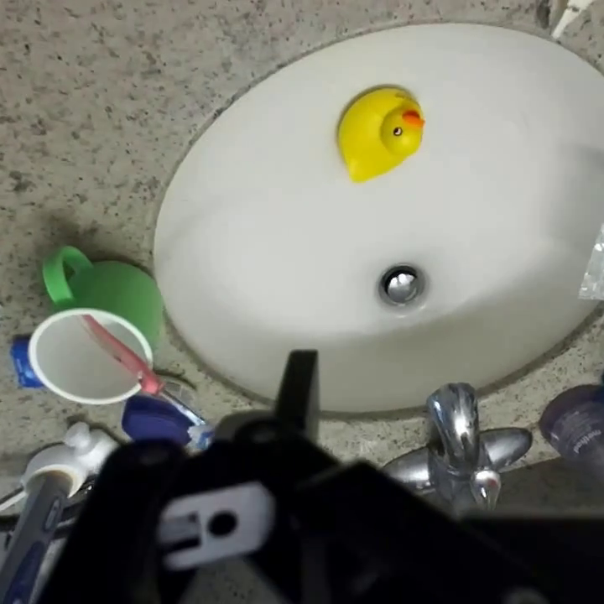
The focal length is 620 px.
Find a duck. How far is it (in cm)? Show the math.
Position in the image: (372, 137)
Edge pixels: (338, 147), (421, 113)
Apparent size = √((421 - 338)² + (147 - 113)²) = 90 px
Physical size ≈ 6.7 cm
Distance = focal length · physical size / apparent size = 620 · 6.7 / 90 = 46.2 cm
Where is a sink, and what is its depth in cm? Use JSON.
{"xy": [278, 242], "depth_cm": 51.1}
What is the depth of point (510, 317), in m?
0.591
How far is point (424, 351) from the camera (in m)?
0.605
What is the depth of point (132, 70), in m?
0.404
